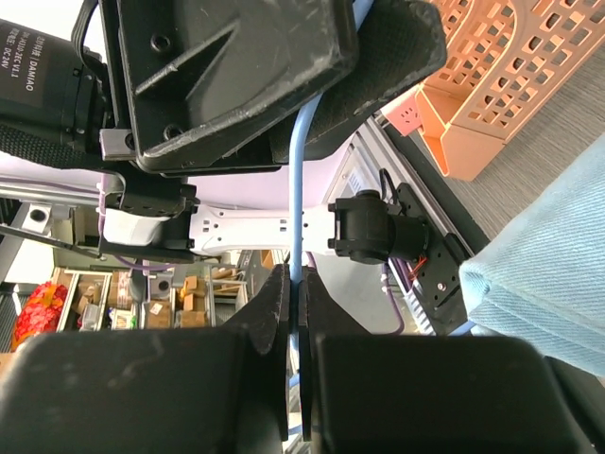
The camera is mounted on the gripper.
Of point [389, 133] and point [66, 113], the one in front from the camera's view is point [66, 113].
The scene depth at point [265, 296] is 10.5 centimetres.
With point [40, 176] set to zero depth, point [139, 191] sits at -40.2 centimetres.
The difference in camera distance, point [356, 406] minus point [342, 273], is -72.3 centimetres.
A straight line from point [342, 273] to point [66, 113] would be 62.5 centimetres long.
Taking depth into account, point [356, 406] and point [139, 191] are 25.3 centimetres apart.
